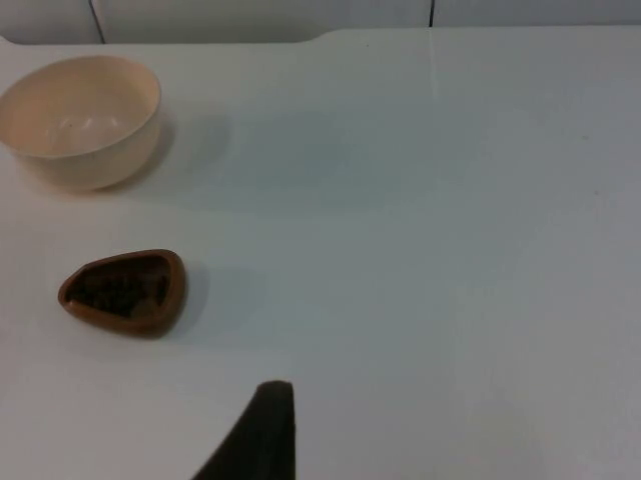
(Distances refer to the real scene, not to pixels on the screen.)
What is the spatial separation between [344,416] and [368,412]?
0.054 ft

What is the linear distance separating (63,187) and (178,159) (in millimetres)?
107

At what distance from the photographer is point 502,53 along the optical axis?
2.242 feet

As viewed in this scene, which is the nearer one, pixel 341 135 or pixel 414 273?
pixel 414 273

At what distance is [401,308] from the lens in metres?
0.468

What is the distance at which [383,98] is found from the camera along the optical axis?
640 mm

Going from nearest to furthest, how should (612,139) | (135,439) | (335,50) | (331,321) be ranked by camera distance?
(135,439) → (331,321) → (612,139) → (335,50)

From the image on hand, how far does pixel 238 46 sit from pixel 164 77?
0.097 m

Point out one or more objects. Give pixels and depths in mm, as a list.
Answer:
- bowl (81, 120): 604 mm
- cup (125, 292): 481 mm

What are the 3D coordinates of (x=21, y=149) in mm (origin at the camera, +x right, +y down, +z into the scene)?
(-263, -96, 545)

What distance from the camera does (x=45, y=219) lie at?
544 millimetres

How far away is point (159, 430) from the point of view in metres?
0.413

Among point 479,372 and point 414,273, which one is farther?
point 414,273

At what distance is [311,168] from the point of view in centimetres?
57.4

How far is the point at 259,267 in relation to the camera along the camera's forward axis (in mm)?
500

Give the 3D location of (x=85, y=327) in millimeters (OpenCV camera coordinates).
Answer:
(-178, 53, 468)

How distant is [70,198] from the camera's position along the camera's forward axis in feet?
1.835

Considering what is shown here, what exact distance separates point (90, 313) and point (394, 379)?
22.7 cm
